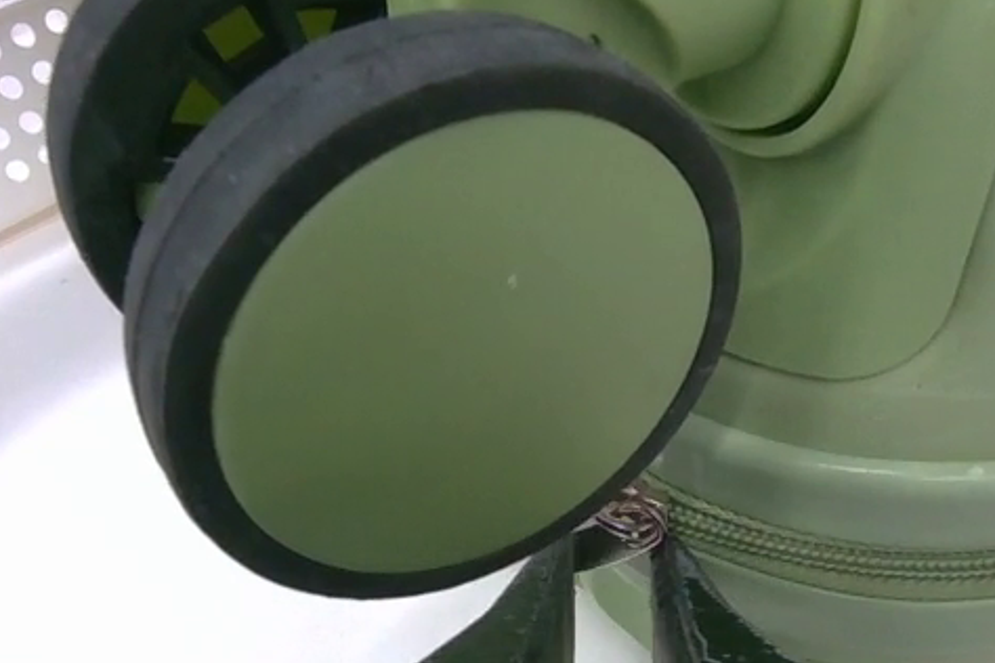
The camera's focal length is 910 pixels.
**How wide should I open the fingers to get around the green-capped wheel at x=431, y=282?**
Roughly 5.0 cm.

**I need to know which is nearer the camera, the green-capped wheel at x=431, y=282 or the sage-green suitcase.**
The green-capped wheel.

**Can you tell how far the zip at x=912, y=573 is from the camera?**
Roughly 13.5 cm.

